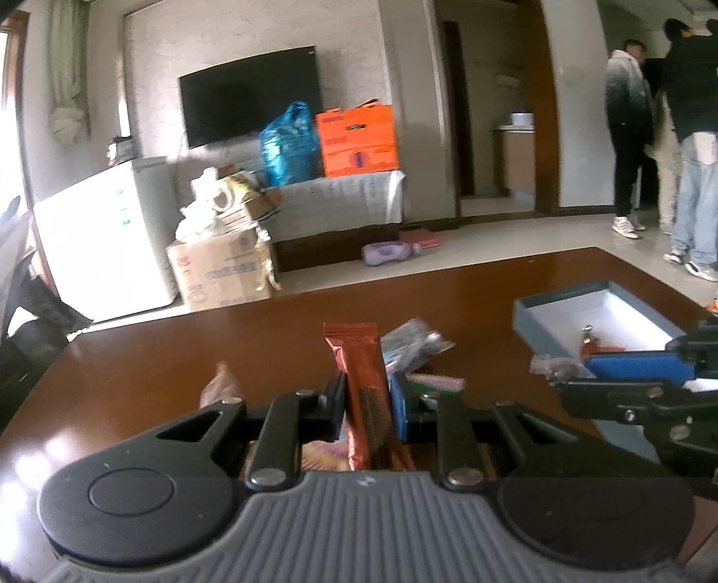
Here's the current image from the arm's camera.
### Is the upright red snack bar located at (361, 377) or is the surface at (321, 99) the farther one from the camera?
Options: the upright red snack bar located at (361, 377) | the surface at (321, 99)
the surface at (321, 99)

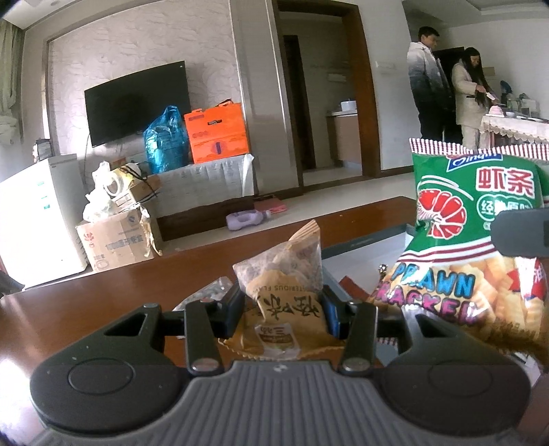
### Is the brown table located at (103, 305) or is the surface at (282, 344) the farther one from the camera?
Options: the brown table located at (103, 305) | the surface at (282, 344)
the brown table located at (103, 305)

